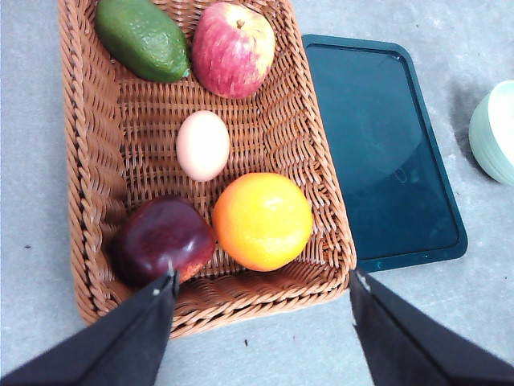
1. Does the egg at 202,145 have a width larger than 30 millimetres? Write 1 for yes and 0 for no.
1
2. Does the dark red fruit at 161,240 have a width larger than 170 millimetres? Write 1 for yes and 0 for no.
0
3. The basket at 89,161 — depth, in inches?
Roughly 9.6 inches.
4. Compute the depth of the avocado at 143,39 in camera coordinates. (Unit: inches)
Roughly 11.3 inches.
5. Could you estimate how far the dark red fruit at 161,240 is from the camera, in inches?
Roughly 9.2 inches.
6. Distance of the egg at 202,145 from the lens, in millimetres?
Roughly 289 millimetres.
